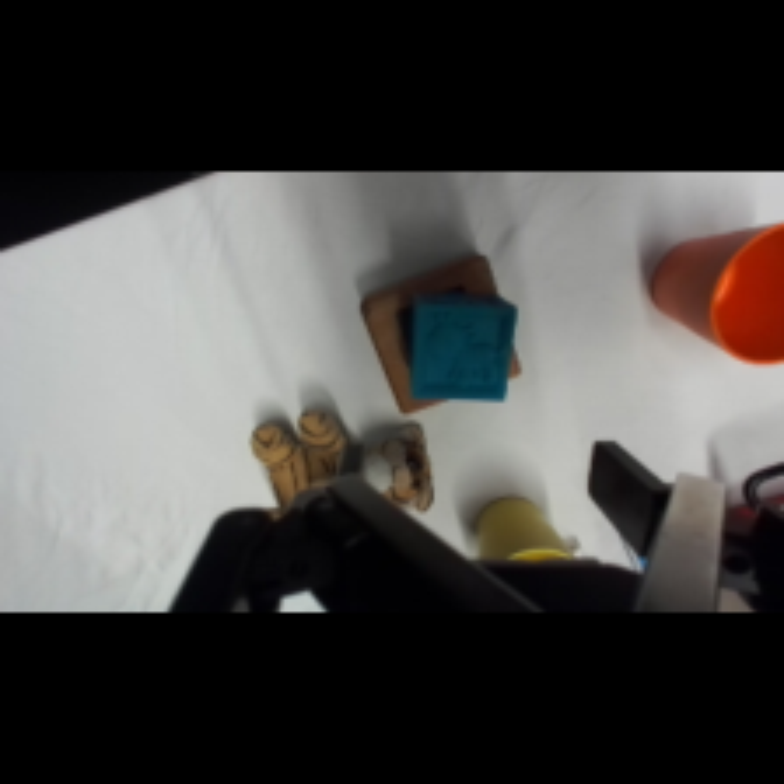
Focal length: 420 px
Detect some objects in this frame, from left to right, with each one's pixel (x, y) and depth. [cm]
- brown wooden coaster: [386, 313]; 27.4 cm
- teal square box: [463, 348]; 24.0 cm
- yellow cup: [509, 530]; 31.4 cm
- orange cup: [729, 288]; 29.4 cm

